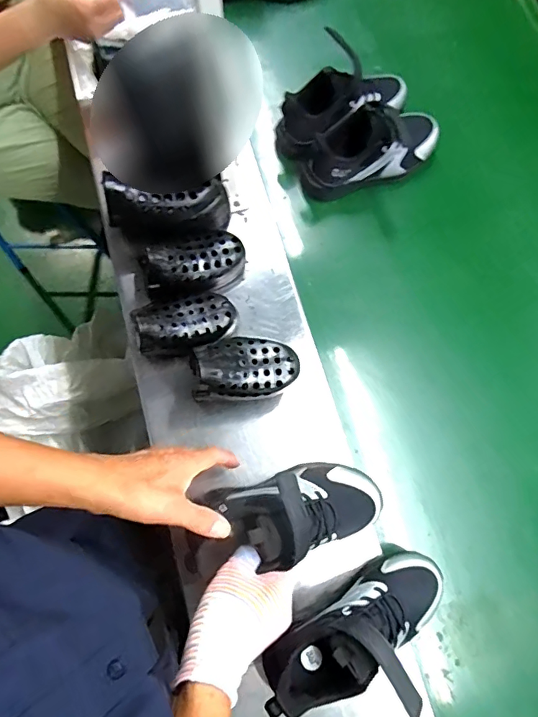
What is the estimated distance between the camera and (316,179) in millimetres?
676

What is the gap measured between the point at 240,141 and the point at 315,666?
70.8 centimetres

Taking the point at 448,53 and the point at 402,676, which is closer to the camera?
the point at 402,676

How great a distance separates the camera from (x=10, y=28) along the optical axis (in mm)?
617

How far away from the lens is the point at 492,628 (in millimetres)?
555

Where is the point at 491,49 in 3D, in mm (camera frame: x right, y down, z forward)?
(379, -526, 790)

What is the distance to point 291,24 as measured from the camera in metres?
0.819

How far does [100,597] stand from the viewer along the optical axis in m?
0.343

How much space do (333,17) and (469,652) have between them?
0.972 metres

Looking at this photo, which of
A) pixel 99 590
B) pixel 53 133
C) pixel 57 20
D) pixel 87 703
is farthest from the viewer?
pixel 53 133

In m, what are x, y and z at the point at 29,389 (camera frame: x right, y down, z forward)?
(-0.559, 0.072, 1.082)

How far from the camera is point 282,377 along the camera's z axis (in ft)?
1.713

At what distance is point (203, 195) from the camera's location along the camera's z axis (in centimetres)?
60.3

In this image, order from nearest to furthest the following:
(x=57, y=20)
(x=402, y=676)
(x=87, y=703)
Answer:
1. (x=87, y=703)
2. (x=402, y=676)
3. (x=57, y=20)

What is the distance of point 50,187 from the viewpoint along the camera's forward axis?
0.950 metres

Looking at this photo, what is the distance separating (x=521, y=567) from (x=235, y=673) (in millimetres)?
384

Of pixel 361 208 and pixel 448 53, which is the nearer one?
pixel 361 208

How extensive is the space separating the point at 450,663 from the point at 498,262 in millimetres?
543

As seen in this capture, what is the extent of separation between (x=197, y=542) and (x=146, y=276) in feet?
1.084

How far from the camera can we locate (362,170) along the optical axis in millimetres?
668

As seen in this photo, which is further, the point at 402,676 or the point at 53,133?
the point at 53,133

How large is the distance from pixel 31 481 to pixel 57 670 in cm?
14.1

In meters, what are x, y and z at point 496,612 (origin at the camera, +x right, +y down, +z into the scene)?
(0.275, 0.307, 0.559)
